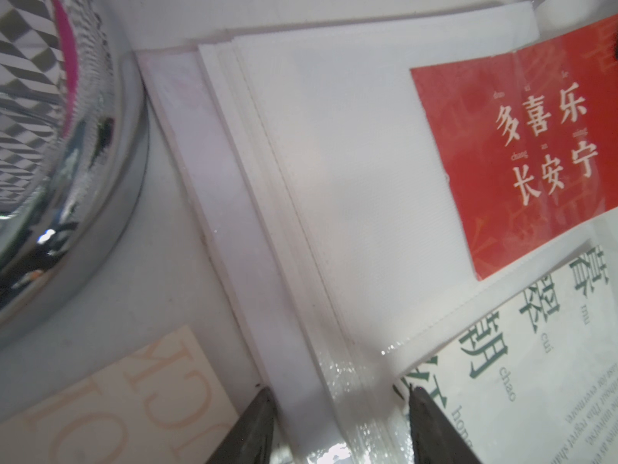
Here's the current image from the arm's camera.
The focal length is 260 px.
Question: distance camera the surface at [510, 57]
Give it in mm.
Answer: About 145 millimeters from the camera.

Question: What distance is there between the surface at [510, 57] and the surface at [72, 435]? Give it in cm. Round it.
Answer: Close to 25 centimeters.

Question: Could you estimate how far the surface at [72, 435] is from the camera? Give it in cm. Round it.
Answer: Looks like 8 centimeters.

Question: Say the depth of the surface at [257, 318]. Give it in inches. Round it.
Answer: Depth: 4 inches.

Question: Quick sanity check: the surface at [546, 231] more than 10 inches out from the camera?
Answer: no

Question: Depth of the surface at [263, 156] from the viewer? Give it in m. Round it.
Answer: That's 0.10 meters.

